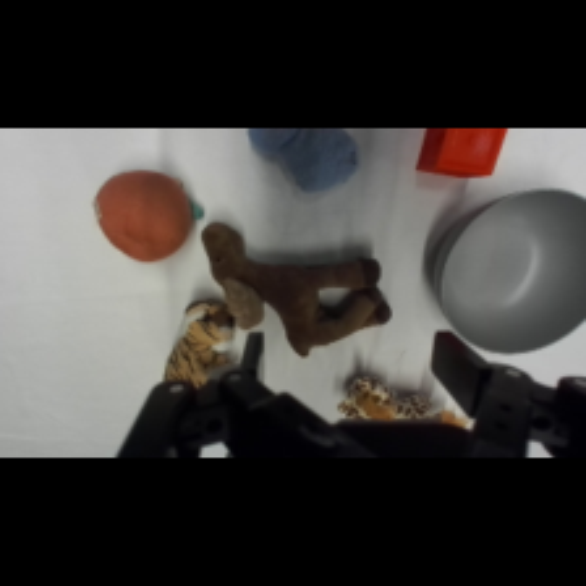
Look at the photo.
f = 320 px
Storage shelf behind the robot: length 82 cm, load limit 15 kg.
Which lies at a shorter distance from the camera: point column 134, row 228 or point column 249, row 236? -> Point column 134, row 228.
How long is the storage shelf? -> The storage shelf is 82 cm long.
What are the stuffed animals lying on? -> They're lying on a white cloth-like surface.
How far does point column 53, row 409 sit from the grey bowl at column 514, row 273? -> Approx. 638 mm.
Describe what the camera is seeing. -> Several soft toys, a round bowl and a red object are spread on a white cloth, with dark gripper fingers along the bottom edge.
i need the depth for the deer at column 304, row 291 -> Approx. 340 mm.
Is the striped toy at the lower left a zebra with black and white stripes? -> No, it's an orange tiger plush with dark stripes.
